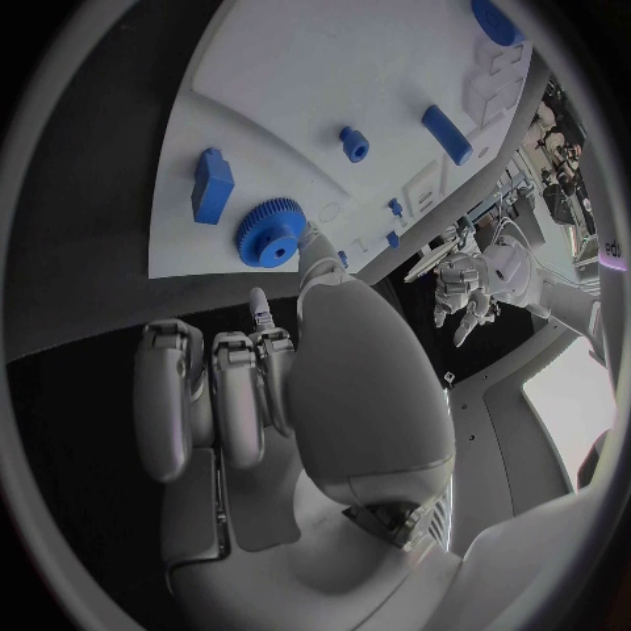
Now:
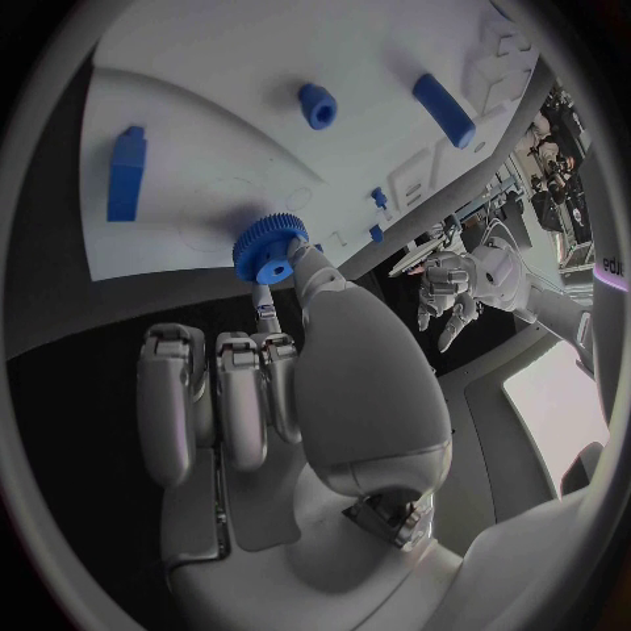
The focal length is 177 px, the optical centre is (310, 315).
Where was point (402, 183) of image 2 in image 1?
[416, 192]
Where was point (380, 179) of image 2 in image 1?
[396, 190]
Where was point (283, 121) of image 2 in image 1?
[325, 152]
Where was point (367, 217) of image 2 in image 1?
[384, 225]
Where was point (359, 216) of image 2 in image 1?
[378, 224]
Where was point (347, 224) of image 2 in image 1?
[368, 231]
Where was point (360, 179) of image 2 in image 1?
[380, 192]
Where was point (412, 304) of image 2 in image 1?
[428, 304]
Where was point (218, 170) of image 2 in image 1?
[272, 189]
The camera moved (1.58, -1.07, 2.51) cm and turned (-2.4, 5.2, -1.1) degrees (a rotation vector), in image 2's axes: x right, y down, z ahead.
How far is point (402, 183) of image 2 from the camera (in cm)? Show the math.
Match in image 1: (416, 192)
Lens distortion: too large to triangulate
Depth by eye ≈ 16.6 cm
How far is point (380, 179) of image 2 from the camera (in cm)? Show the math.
Match in image 1: (396, 190)
Lens distortion: too large to triangulate
Depth by eye ≈ 15.7 cm
